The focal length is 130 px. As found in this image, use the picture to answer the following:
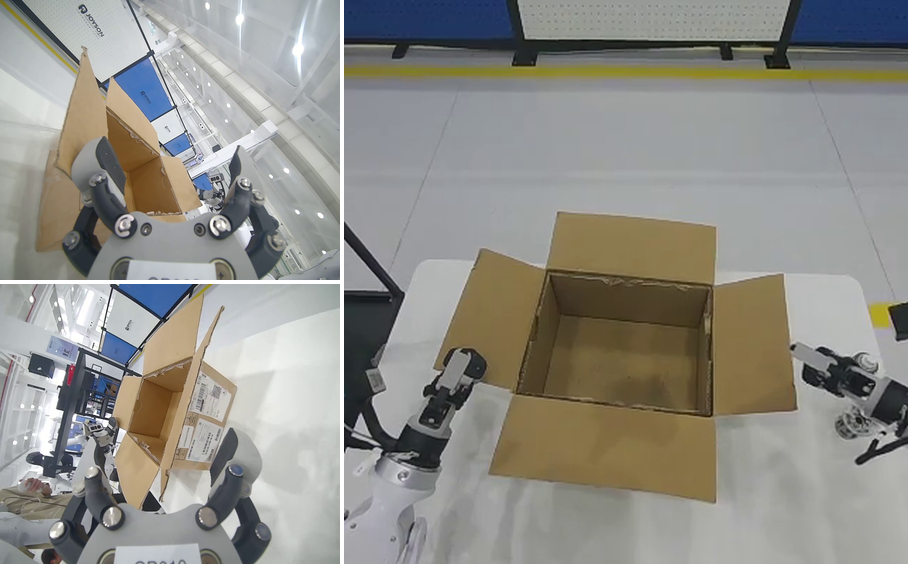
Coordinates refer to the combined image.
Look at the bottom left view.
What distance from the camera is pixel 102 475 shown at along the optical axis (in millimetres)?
84

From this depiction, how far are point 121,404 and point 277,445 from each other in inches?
21.10

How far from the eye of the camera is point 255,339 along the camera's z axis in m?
0.31

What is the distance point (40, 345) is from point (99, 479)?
4.68 meters

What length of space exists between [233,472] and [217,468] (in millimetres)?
16

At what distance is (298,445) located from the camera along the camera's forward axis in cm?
20.8

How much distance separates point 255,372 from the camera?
0.958ft

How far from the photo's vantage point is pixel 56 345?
3105 mm

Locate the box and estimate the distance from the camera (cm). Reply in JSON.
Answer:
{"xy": [153, 408], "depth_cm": 55.3}

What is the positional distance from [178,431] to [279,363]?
0.866ft

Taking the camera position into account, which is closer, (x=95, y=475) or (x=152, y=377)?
(x=95, y=475)

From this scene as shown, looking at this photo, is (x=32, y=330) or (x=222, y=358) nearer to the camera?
(x=222, y=358)

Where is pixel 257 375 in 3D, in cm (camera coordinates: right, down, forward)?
(21.3, -11.7, 28.8)

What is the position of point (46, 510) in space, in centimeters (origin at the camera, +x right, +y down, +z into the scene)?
(-67.9, 48.3, 69.2)

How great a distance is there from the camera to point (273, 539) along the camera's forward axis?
0.683 feet

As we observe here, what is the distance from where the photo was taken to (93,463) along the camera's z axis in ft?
0.29

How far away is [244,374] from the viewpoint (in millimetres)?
318

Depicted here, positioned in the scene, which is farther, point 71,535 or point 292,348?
point 292,348
